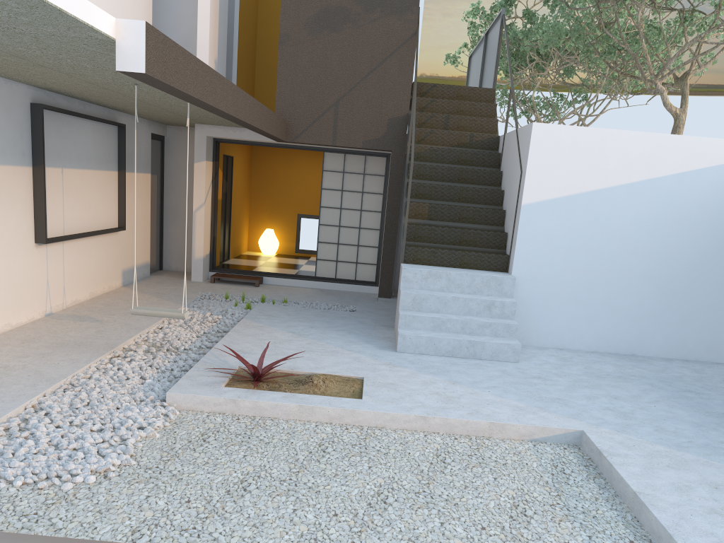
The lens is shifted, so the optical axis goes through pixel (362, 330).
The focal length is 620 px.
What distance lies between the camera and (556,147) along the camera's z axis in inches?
243

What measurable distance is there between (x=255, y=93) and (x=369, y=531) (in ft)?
33.4

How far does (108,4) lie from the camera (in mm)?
7096

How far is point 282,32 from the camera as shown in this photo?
7976 mm

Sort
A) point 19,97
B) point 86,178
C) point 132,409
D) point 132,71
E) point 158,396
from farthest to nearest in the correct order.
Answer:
point 86,178 → point 19,97 → point 158,396 → point 132,409 → point 132,71

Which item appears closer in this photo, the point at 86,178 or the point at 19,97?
the point at 19,97

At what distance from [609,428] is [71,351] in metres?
4.29

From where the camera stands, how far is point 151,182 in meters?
9.08

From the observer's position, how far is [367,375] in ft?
16.7

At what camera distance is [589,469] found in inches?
154

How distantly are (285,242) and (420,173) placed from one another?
16.8 ft

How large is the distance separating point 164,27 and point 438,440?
784 cm

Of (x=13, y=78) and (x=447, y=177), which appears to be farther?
(x=447, y=177)

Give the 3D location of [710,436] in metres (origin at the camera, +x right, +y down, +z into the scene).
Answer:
(2.44, 0.74, 4.37)

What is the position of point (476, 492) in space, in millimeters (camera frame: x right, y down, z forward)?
(643, 906, 3494)

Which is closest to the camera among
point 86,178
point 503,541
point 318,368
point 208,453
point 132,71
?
point 503,541

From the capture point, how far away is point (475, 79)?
10.5 m

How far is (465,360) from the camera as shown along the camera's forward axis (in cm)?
582

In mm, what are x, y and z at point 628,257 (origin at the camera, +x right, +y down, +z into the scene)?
(2725, -752, 6391)

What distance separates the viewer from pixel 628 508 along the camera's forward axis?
3.47 metres

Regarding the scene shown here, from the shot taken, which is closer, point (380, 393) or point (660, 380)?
point (380, 393)

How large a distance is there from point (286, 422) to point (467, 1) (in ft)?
60.6

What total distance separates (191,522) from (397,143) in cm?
642
